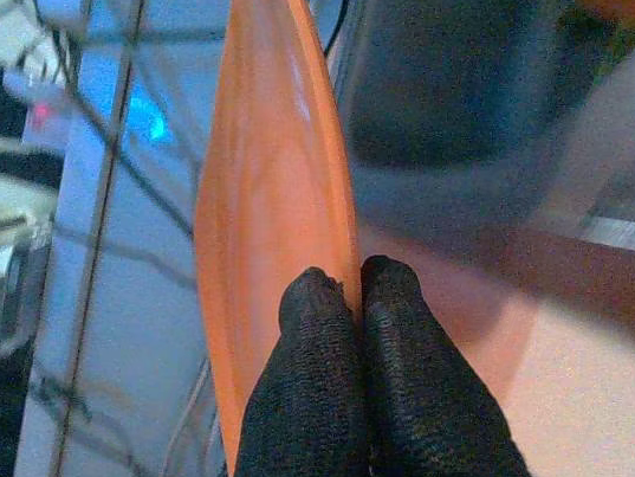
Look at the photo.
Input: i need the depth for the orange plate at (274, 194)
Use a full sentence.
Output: The estimated depth of the orange plate at (274, 194) from the camera is 187 mm.
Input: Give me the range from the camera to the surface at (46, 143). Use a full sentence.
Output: Along the camera's viewing axis, the surface at (46, 143) is 518 mm out.
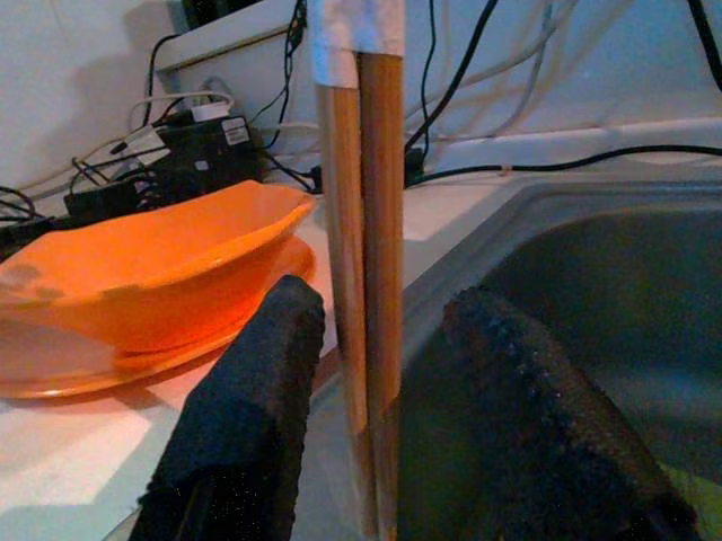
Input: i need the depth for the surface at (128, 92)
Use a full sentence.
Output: The estimated depth of the surface at (128, 92) from the camera is 727 mm.
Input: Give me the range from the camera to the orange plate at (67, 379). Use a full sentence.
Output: Along the camera's viewing axis, the orange plate at (67, 379) is 245 mm out.
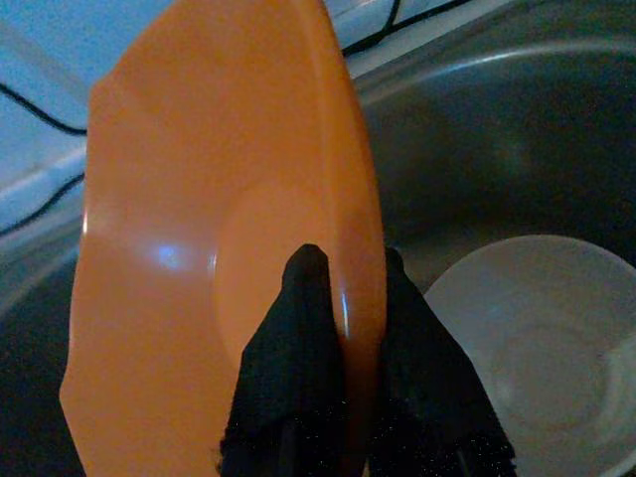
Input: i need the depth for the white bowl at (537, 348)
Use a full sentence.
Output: The estimated depth of the white bowl at (537, 348) from the camera is 262 mm.
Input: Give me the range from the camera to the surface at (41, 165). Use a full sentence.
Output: Along the camera's viewing axis, the surface at (41, 165) is 384 mm out.
